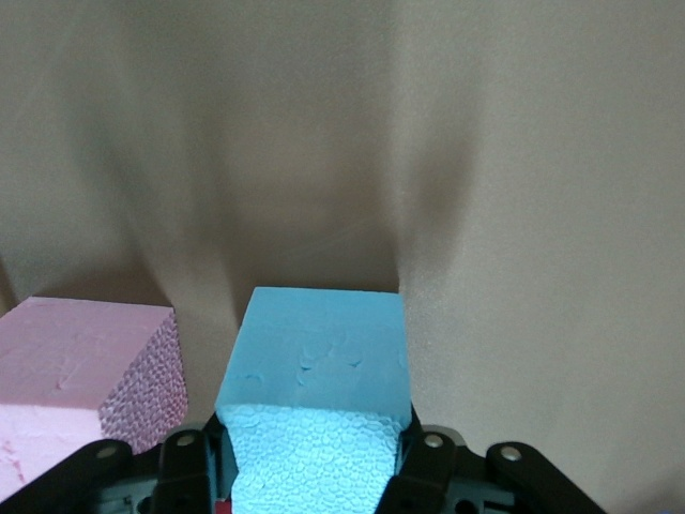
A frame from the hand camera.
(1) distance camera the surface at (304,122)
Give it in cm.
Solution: Depth: 14.3 cm.
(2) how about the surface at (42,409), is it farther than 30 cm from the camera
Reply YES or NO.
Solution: NO.
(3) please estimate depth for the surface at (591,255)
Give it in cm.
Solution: Maybe 16.2 cm.
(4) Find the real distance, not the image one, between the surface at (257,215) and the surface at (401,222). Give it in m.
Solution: About 0.055 m, straight-line.
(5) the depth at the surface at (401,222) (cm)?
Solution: About 15.8 cm.
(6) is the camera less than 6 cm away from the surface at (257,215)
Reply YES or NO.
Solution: NO.
